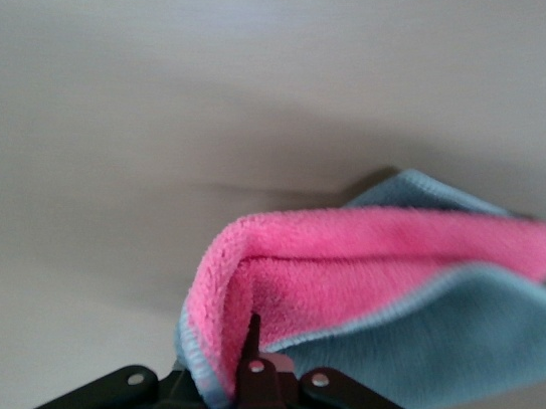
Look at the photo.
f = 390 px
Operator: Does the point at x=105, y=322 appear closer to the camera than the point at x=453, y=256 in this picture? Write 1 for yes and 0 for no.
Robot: 0
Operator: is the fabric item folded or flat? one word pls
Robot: Folded
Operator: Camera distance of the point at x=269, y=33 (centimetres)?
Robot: 16
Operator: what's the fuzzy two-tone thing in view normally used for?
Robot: wiping and cleaning surfaces
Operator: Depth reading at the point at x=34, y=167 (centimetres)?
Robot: 20
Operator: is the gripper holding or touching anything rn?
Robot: It's at a pink and blue cloth, which looks to be touching the fingers.
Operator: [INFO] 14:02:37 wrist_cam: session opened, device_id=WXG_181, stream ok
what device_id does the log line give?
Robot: WXG_181
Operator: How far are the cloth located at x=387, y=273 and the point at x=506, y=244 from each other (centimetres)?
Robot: 5
